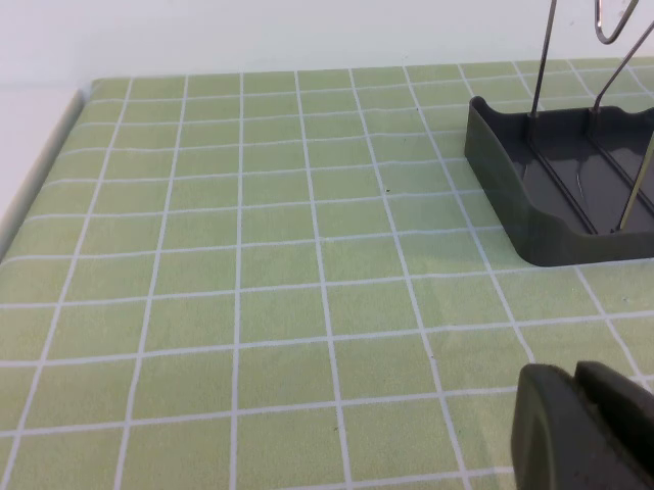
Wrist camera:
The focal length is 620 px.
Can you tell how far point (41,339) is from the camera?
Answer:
Maybe 0.324 m.
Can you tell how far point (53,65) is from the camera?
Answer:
Maybe 0.545 m.
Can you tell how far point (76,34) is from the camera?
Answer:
Maybe 0.528 m.
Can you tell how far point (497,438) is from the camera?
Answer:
Maybe 0.275 m.
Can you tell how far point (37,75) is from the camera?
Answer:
Maybe 0.549 m.
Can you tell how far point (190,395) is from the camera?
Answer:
Maybe 0.296 m.
